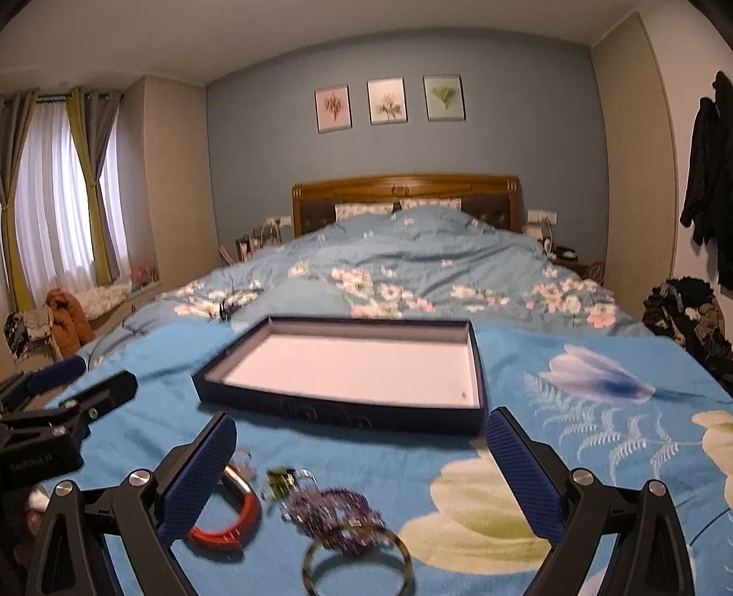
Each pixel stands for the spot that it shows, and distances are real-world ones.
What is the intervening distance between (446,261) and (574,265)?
121.6cm

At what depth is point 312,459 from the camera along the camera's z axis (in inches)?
8.76

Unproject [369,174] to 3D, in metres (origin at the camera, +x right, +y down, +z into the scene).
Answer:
(0.030, -0.998, 2.361)

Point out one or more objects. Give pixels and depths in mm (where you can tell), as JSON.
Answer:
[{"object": "greenish bangle", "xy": [358, 579]}, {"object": "purple bead bracelet", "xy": [338, 513]}, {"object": "watch", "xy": [229, 521], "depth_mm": 159}]

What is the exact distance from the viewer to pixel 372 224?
6.720 feet

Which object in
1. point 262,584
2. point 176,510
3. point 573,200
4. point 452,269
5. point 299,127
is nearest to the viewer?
point 176,510

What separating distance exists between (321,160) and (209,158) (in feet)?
4.036

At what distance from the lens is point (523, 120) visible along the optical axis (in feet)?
6.264

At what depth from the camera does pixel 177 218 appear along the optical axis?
7.610ft

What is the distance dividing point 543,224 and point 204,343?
2473 mm

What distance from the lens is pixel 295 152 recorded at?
7.961 ft

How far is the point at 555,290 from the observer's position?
2.661 feet

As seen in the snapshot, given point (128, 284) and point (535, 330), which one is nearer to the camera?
point (535, 330)

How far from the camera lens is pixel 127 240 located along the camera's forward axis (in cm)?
214.9

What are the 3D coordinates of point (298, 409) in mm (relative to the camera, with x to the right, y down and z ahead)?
(-62, 101, 265)

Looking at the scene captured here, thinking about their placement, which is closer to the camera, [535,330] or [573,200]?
[535,330]

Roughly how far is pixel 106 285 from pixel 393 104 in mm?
2734

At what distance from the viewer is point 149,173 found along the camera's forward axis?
6.352 ft
